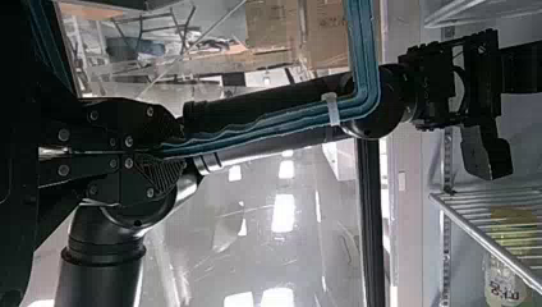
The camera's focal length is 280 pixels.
The extra depth of the spot at column 228, row 188 over the spot at column 473, row 157 is 192mm.
In camera coordinates, the spot at column 433, row 289 has a depth of 537mm.
The z-distance from the camera to the spot at column 435, row 152 is 481mm.
The spot at column 473, row 157 lies at a distance from the spot at column 433, row 289 of about 325mm.
